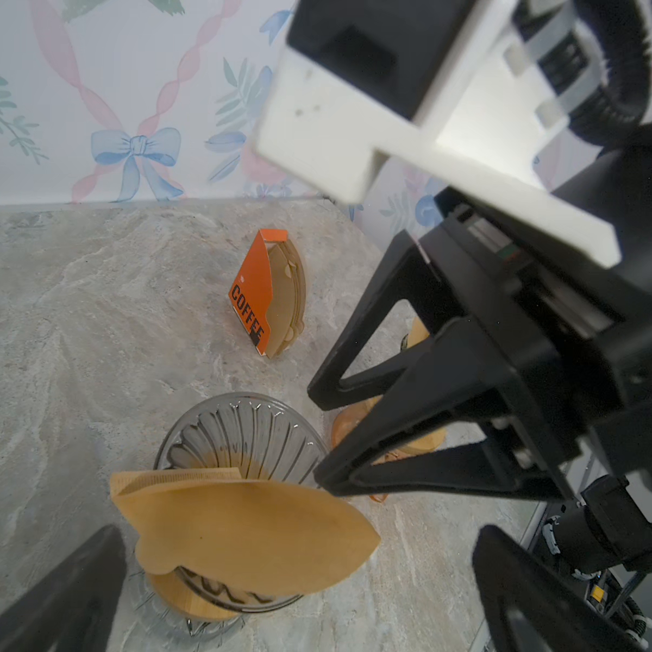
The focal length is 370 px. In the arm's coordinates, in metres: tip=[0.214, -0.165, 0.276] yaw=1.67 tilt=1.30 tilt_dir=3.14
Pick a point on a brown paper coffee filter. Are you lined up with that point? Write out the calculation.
Brown paper coffee filter: pixel (270, 537)
Going straight down, the gripper lands: below the picture
Gap right in the picture ≈ 0.014 m
Gap up in the picture ≈ 0.028 m
Picture right, in the arm's axes = (cos(yaw), sin(yaw)) = (cos(1.67), sin(1.67)) = (-0.099, 0.995)
Picture up, in the arm's axes = (-sin(yaw), cos(yaw)) = (-0.995, -0.099)
Move = gap right × picture right + gap up × picture up = 0.014 × (-0.099, 0.995) + 0.028 × (-0.995, -0.099) = (-0.029, 0.011) m
Target = tip + move = (0.214, -0.165) + (-0.029, 0.011) = (0.185, -0.154) m
Length of the move = √((-0.029)² + 0.011²) = 0.031 m
Lined up (within 0.02 m)? 0.031 ≥ 0.02, so no
